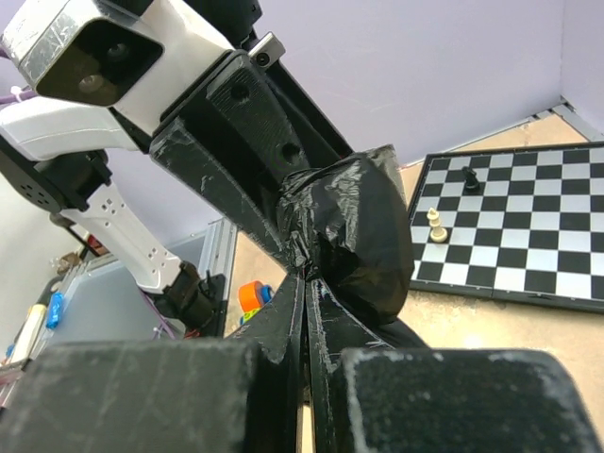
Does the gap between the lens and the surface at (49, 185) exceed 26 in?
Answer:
No
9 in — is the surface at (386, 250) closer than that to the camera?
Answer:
Yes
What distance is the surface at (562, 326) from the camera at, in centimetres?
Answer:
45.0 cm
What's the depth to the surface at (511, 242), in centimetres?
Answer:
53.4 cm
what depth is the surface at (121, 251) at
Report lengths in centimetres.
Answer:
53.1 cm
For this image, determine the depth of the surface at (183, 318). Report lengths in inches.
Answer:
25.8 in
